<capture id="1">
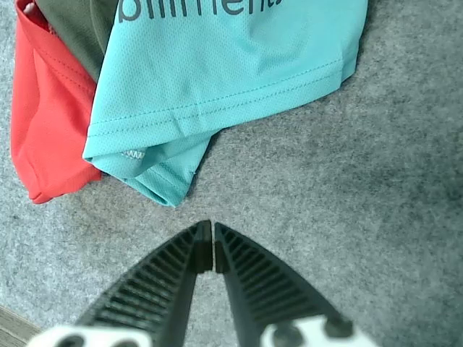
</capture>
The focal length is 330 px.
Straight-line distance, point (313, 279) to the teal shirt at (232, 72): 136 mm.
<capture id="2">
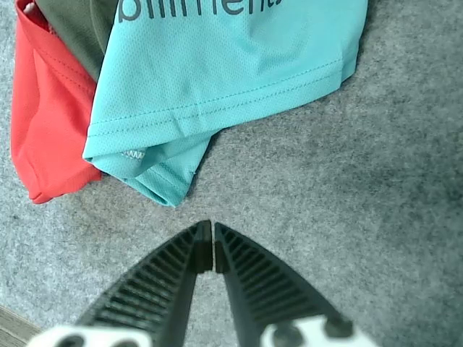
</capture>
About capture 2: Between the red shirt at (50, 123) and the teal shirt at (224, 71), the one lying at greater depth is the red shirt.
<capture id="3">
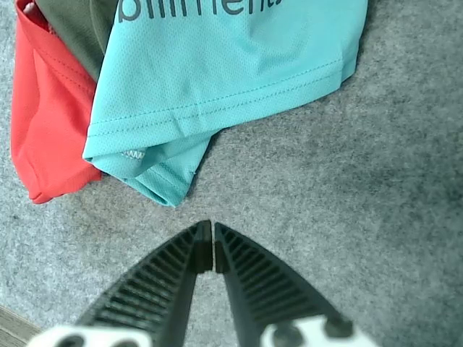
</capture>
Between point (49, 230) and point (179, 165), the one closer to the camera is point (179, 165).
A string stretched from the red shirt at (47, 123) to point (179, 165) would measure 84 mm.
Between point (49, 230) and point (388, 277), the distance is 247 mm.
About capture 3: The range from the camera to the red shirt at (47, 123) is 202 mm.
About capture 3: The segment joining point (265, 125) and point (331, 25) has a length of 69 mm.
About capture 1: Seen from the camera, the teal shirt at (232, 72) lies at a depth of 175 mm.
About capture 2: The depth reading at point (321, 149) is 207 mm.
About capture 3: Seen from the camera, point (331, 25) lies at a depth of 176 mm.
